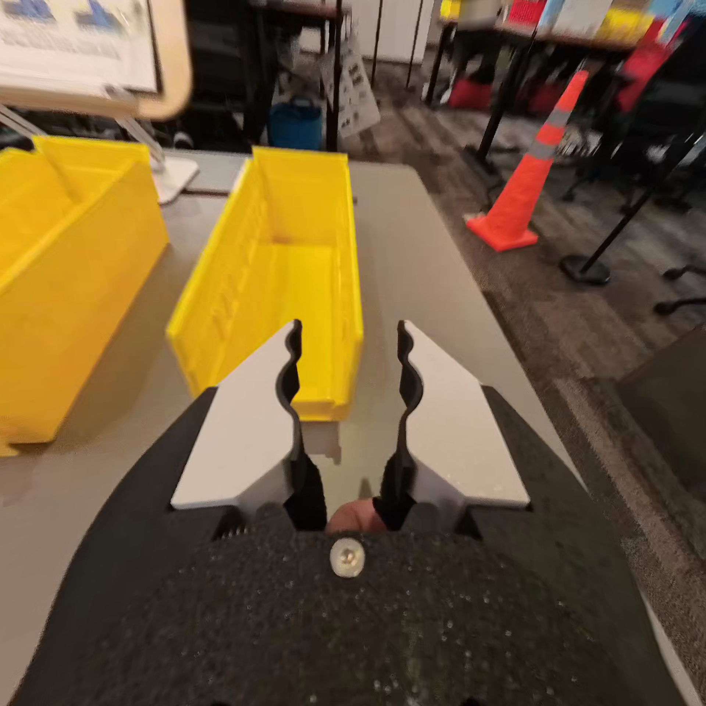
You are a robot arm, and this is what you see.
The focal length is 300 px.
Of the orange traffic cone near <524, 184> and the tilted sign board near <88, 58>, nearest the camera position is the tilted sign board.
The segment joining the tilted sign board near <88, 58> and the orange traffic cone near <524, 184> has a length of 169cm.
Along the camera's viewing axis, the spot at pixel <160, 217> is 35cm out.
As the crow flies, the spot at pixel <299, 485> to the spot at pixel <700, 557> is 125cm.
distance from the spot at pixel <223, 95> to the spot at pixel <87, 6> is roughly 149cm
